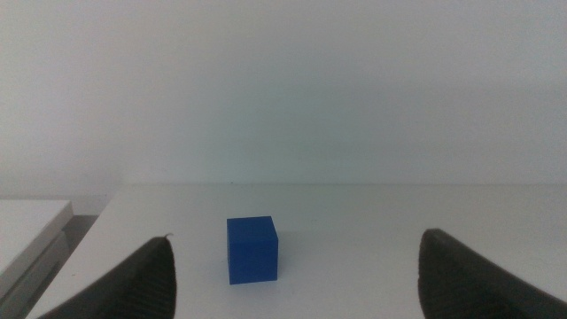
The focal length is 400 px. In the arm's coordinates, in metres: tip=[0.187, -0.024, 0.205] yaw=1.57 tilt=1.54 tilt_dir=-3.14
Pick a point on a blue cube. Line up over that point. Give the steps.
Blue cube: pixel (251, 230)
Going straight down, the gripper lands: below the image
Offset right in the image ≈ -0.028 m
Offset up in the image ≈ 0.264 m
Image right, in the arm's axes = (cos(yaw), sin(yaw)) = (cos(1.57), sin(1.57)) = (0.001, 1.000)
Image up, in the arm's axes = (-sin(yaw), cos(yaw)) = (-1.000, 0.001)
Move = offset right × image right + offset up × image up = -0.028 × (0.001, 1.000) + 0.264 × (-1.000, 0.001) = (-0.264, -0.028) m
New position = tip + move = (0.187, -0.024) + (-0.264, -0.028) = (-0.077, -0.052) m
Length of the move = √((-0.264)² + (-0.028)²) = 0.265 m
Lined up before the move (within 0.02 m)? 0.265 ≥ 0.02, so no
